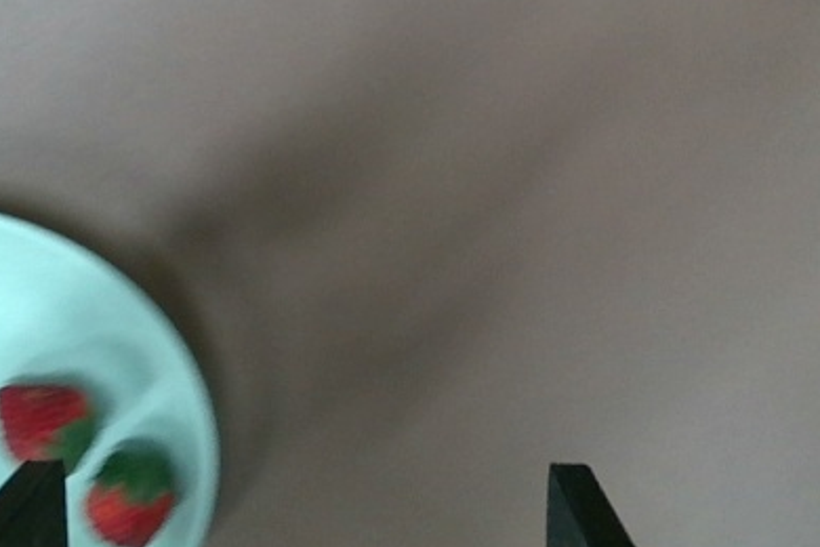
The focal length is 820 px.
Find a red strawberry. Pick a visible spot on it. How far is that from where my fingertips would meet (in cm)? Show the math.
Where the fingertips would meet: at (310, 479), depth ≈ 16.4 cm
Red strawberry: at (133, 497), depth ≈ 28.3 cm
Ahead = object depth − fingertip depth = 28.3 − 16.4 = 11.9 cm
Right of the fingertips ≈ -6.9 cm
Down from the fingertips ≈ 5.2 cm
Distance = √(ahead² + right² + down²) = √(11.9² + (-6.9)² + 5.2²) = 14.7 cm
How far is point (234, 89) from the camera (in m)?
0.291
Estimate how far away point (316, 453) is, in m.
0.329
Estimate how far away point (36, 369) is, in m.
0.292
